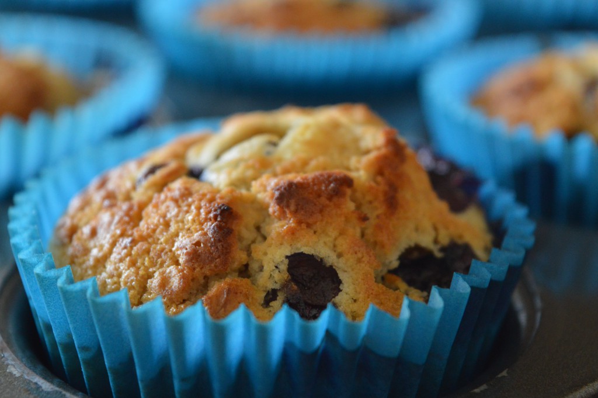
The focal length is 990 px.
[request] how far apart the muffin at [270, 218] and the dark blueberry at [433, 266]
In millimeters, please. No need to be exact.
[reply] 24mm
[request] Find the depth of the dark blueberry at [433, 266]. In millimeters, please. No need to be exact.
[reply] 140mm
[request] What's the straight distance from the surface at [531, 336] over to the surface at [326, 134], in millimeters? No need to be exact.
[reply] 42mm
[request] How far from the camera would you say the muffin at [270, 218] is, in millimeters? No need to be exact.
[reply] 136mm
